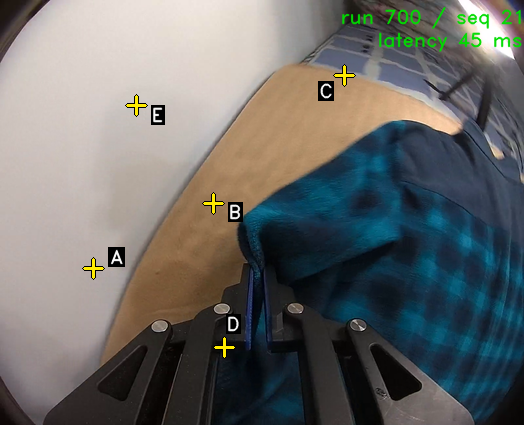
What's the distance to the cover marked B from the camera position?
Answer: 21.1 cm.
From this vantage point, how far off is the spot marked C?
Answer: 26.0 cm.
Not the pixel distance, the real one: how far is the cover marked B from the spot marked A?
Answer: 18.4 cm.
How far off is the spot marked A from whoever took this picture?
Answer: 19.6 cm.
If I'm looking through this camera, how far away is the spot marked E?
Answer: 18.1 cm.
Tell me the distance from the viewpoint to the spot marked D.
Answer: 6.6 cm.
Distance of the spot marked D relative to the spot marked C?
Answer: 38.3 cm.
